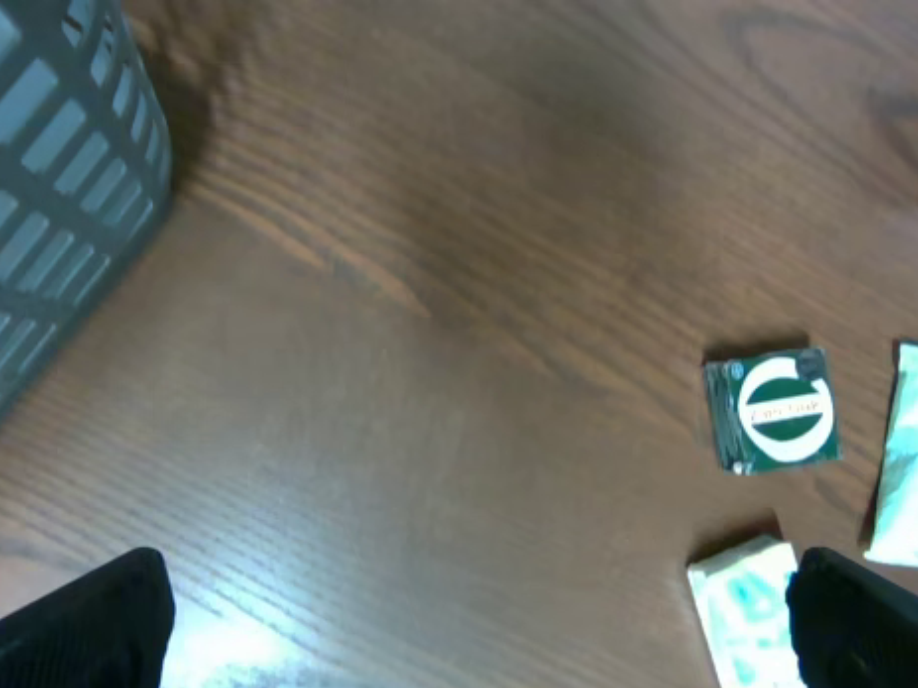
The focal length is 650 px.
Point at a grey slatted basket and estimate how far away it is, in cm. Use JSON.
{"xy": [4, 137], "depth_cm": 17.3}
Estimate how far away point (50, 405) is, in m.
0.317
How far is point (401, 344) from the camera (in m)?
0.347
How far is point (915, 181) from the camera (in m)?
0.406
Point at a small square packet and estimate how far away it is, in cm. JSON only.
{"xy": [776, 427], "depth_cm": 34.6}
